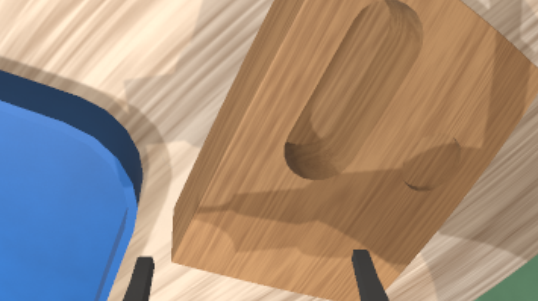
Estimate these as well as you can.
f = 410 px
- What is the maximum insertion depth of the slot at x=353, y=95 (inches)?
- 1.1 inches
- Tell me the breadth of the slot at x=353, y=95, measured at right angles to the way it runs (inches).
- 1.1 inches
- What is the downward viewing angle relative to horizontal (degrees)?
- 59°
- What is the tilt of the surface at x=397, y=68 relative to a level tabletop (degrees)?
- 90°
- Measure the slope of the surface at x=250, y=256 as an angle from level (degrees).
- 0°
